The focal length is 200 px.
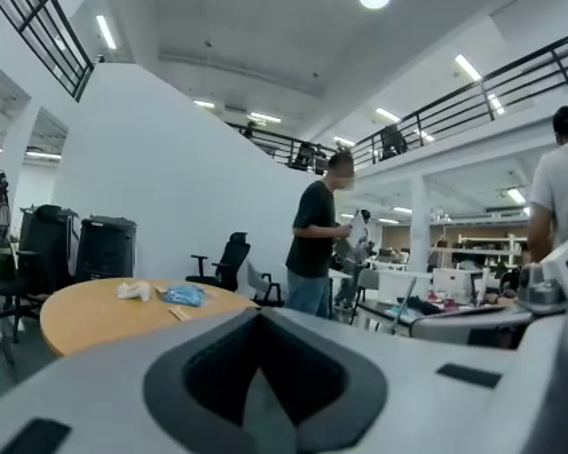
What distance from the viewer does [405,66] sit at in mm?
3160

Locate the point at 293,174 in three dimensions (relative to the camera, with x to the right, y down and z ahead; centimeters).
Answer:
(16.4, -87.8, 328.4)

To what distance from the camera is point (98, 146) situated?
1.980 m

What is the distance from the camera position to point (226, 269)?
2371 mm

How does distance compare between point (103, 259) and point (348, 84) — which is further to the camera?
point (348, 84)

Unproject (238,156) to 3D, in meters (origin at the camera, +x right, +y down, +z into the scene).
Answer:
(-0.680, -1.065, 2.878)

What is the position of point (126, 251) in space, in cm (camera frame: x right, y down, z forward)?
(-164.7, 29.2, 175.9)

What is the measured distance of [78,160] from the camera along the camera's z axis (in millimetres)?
1857

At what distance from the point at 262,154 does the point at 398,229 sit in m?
5.691

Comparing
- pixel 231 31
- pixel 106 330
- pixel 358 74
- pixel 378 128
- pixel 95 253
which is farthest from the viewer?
pixel 378 128

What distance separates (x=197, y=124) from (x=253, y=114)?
193.32 inches

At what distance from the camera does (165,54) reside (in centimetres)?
395.9

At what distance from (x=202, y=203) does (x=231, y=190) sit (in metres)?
0.472

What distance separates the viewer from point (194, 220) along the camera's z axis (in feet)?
8.515

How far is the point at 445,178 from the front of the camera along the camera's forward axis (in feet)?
10.089

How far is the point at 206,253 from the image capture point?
266.7 centimetres

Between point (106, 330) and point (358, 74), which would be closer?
point (106, 330)

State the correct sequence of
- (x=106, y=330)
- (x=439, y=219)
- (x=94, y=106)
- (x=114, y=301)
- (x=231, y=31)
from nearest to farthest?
1. (x=106, y=330)
2. (x=114, y=301)
3. (x=94, y=106)
4. (x=439, y=219)
5. (x=231, y=31)

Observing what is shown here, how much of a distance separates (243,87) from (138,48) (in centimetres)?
348.7

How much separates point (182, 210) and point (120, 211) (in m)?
0.841

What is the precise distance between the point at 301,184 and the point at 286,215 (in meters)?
0.597

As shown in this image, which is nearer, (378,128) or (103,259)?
(103,259)

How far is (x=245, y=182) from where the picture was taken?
2922mm
